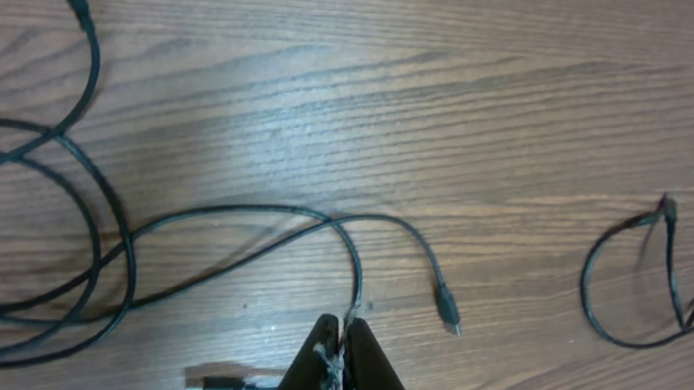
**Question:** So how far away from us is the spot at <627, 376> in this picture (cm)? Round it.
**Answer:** 41

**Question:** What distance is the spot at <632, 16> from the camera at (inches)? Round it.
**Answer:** 14

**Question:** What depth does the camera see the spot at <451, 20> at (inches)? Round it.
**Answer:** 12

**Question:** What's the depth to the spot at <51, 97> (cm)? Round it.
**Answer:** 24

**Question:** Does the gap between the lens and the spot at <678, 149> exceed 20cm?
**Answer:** Yes

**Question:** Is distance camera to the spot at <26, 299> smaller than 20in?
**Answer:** Yes

